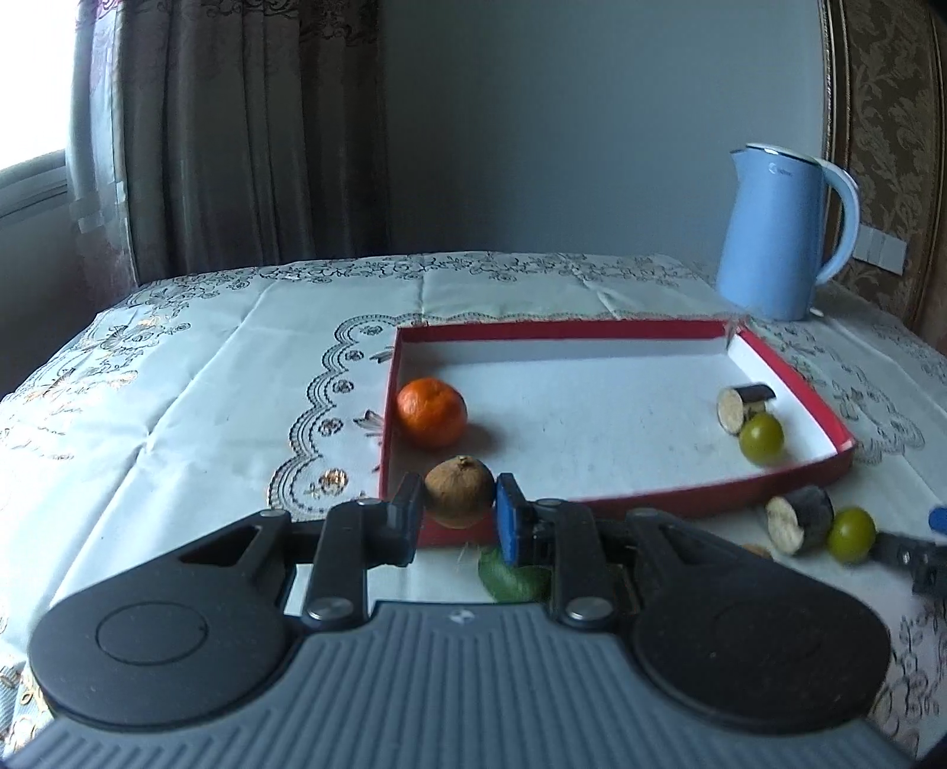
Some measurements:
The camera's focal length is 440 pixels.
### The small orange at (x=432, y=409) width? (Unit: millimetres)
approx. 41 mm

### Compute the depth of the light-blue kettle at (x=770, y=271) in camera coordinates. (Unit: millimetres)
approx. 465 mm

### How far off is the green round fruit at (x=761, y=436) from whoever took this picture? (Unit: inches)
approx. 9.4 in

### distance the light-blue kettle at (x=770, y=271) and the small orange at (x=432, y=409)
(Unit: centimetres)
approx. 49.8 cm

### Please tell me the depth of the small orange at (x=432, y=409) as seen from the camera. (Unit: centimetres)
approx. 25.5 cm

